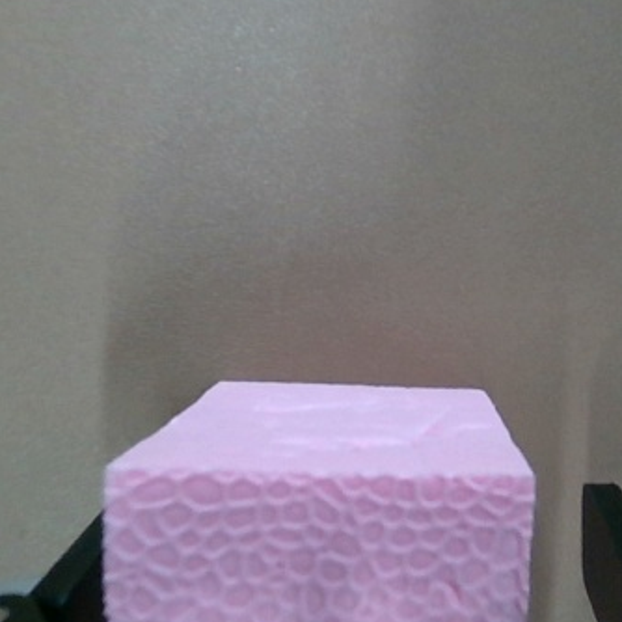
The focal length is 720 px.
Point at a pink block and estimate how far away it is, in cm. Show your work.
Pixel: (304, 531)
Opposite edges: (105, 530), (531, 530)
Size in the image = 531 - 105 = 426 px
True size ≈ 5.9 cm
Depth = focal length · true size / size in the image = 720 · 5.9 / 426 = 10.0 cm
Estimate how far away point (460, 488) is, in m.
0.100
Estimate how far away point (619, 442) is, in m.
0.164
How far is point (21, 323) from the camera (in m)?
0.159
